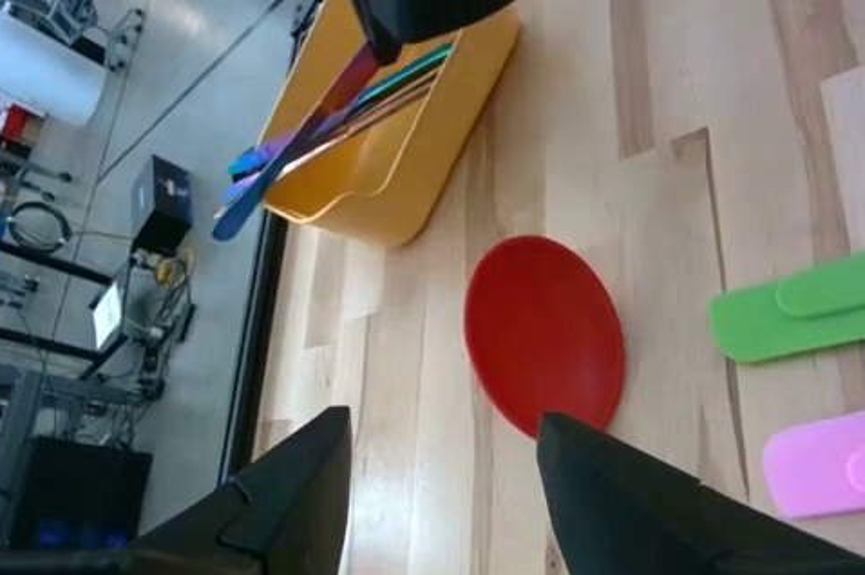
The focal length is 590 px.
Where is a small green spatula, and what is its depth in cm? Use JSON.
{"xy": [831, 306], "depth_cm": 21.2}
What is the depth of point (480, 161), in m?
0.382
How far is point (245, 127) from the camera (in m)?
2.965
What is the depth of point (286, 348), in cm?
48.7
